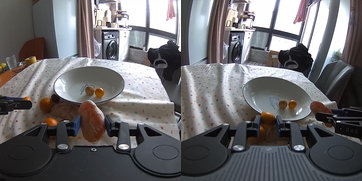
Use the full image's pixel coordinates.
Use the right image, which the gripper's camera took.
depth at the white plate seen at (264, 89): 0.35 m
